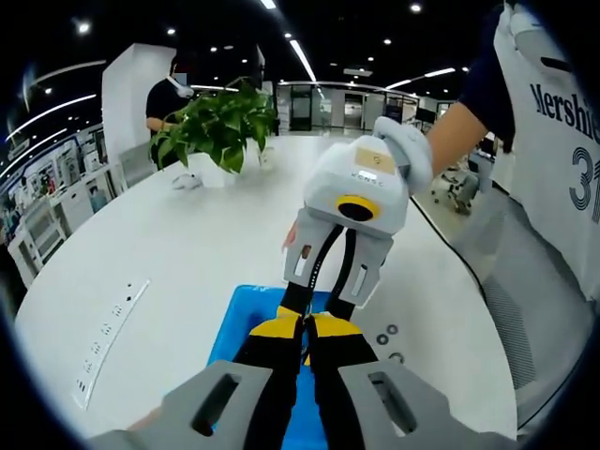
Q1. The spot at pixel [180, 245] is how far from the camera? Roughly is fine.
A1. 34 centimetres or so.

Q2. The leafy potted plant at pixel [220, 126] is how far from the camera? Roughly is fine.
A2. 43 centimetres or so.

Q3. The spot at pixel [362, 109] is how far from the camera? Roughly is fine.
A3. 529 centimetres or so.

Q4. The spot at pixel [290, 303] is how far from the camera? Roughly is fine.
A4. 15 centimetres or so.

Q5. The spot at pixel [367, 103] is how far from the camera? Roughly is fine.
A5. 517 centimetres or so.

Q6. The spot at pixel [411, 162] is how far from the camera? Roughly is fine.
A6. 11 centimetres or so.

